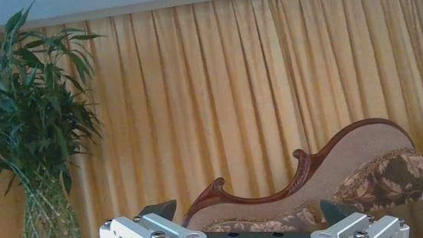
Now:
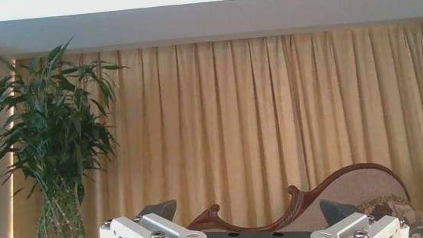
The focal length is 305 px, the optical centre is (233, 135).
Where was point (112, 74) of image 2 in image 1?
[84, 45]
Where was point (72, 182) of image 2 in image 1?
[57, 171]
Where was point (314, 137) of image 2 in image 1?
[310, 98]
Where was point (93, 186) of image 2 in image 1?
[79, 173]
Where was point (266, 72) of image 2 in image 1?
[254, 33]
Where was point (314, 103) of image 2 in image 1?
[307, 63]
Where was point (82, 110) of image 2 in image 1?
[57, 88]
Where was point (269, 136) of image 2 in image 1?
[263, 101]
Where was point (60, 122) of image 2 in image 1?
[33, 103]
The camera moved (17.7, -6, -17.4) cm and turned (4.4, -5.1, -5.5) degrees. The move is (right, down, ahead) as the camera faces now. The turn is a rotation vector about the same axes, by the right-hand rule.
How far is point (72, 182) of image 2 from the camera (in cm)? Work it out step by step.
Match in image 1: (57, 171)
Lens distortion: small
Without the rotation = (57, 171) rotated by (-4.4, 5.1, 5.5) degrees = (86, 178)
Disparity in x = 86 - 72 = 14 px
Pixels from centre = 86 - 233 = -147 px
Depth = (focal length × move right - pixels from centre × move ahead) / disparity = (305 × 17.7 - (-147) × (-17.4)) / 14 = (5398.5 - 2557.8) / 14 = 2840.7 / 14 = 202.9 cm
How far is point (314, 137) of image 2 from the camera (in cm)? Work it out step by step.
Match in image 1: (310, 98)
Lens distortion: small
Without the rotation = (310, 98) rotated by (-4.4, 5.1, 5.5) degrees = (341, 130)
Disparity in x = 341 - 314 = 27 px
Pixels from centre = 341 - 233 = 108 px
Depth = (focal length × move right - pixels from centre × move ahead) / disparity = (305 × 17.7 - 108 × (-17.4)) / 27 = (5398.5 - (-1879.2)) / 27 = 7277.7 / 27 = 269.5 cm
